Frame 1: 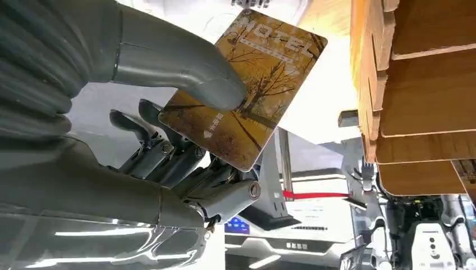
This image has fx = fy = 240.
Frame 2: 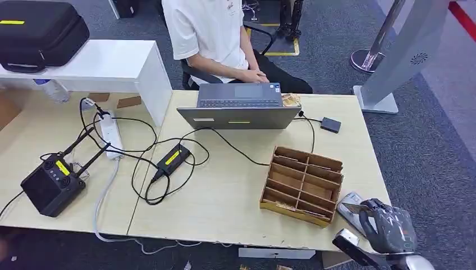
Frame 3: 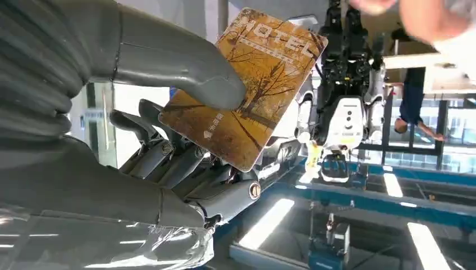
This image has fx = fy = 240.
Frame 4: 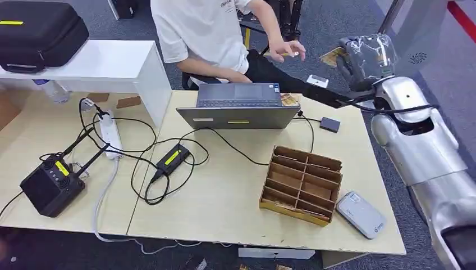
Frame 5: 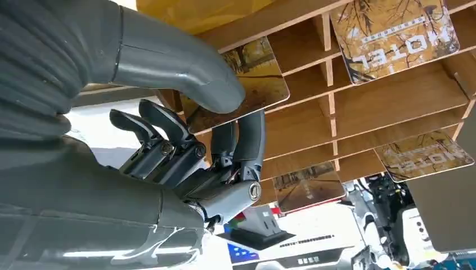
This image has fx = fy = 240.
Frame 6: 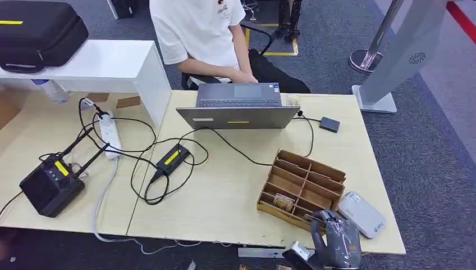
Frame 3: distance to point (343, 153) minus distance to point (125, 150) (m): -1.37
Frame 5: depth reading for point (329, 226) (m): 6.62
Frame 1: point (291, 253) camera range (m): 6.64
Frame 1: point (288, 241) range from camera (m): 6.74
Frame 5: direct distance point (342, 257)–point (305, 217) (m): 1.31
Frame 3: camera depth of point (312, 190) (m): 4.44
